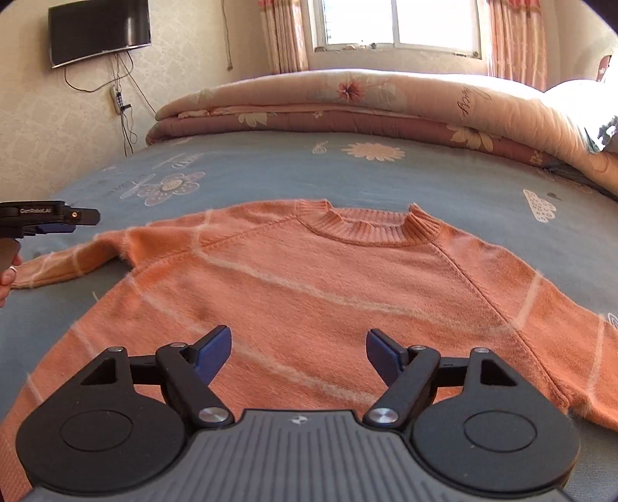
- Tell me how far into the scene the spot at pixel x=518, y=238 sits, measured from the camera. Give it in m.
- 0.31 m
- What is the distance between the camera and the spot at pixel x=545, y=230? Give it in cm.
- 32 cm
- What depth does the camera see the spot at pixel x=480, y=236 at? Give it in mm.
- 320 mm
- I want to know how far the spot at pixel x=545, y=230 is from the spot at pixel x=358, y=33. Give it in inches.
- 96 in
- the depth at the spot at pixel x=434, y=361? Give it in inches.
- 3 in
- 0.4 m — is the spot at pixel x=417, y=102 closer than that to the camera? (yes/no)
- no
